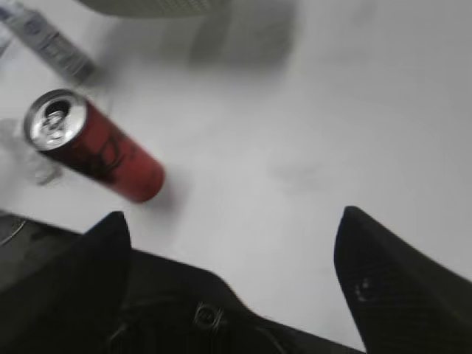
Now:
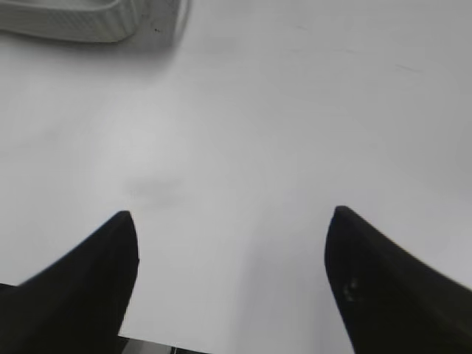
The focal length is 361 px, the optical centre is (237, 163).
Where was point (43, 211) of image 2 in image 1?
[200, 195]
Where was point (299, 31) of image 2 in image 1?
[444, 25]
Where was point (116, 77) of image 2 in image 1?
[265, 83]
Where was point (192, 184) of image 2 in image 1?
[337, 170]
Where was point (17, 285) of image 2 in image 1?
[174, 259]
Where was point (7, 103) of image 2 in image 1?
[177, 110]
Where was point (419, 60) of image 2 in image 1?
out of view
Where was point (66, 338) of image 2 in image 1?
on the gripper
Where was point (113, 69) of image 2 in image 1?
[263, 77]
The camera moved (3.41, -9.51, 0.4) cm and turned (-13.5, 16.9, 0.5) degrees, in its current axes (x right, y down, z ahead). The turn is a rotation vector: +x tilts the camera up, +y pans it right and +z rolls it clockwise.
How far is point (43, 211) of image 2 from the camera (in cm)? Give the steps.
In image 1: (200, 195)
Lens distortion: small
With the camera's turn undone = (200, 195) rotated by (13.5, -16.9, -0.5) degrees = (84, 109)
Parallax in y = 109 − 211 = -102 px
Pixels from centre = 109 − 163 = -54 px
Depth = (focal length × move down − pixels from centre × move ahead) ÷ parallax = (361 × (-9.51) − (-54) × 0.4) ÷ (-102) = (-3433.11 − (-21.6)) ÷ (-102) = -3411.51 ÷ (-102) = 33.4 cm
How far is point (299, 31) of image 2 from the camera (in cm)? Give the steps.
In image 1: (444, 25)
Lens distortion: small
With the camera's turn undone = (444, 25) rotated by (13.5, -16.9, -0.5) degrees = (334, -61)
Parallax in y = -61 − 31 = -92 px
Pixels from centre = -61 − 163 = -224 px
Depth = (focal length × move down − pixels from centre × move ahead) ÷ parallax = (361 × (-9.51) − (-224) × 0.4) ÷ (-92) = (-3433.11 − (-89.6)) ÷ (-92) = -3343.51 ÷ (-92) = 36.3 cm
